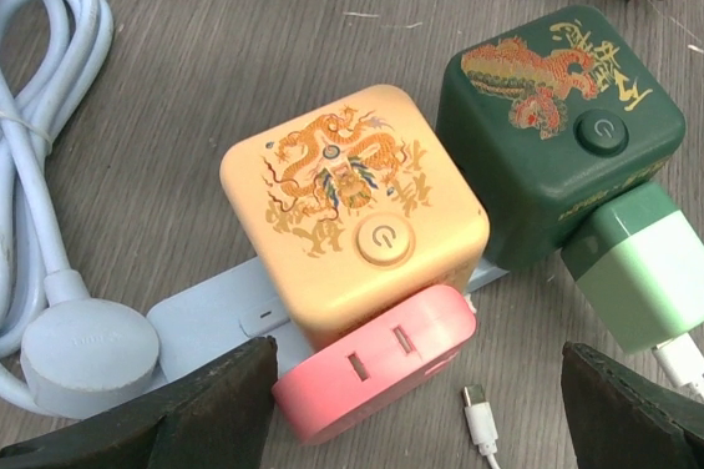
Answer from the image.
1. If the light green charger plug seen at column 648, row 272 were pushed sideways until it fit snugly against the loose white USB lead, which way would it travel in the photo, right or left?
Left
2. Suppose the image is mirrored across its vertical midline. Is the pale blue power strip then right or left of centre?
Right
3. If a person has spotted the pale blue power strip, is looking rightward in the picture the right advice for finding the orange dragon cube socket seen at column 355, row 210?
Yes
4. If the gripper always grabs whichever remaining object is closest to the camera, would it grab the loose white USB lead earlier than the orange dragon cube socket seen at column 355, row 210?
No
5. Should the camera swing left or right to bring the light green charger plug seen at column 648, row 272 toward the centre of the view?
Right
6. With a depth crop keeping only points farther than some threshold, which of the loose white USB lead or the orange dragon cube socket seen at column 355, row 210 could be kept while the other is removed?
The loose white USB lead
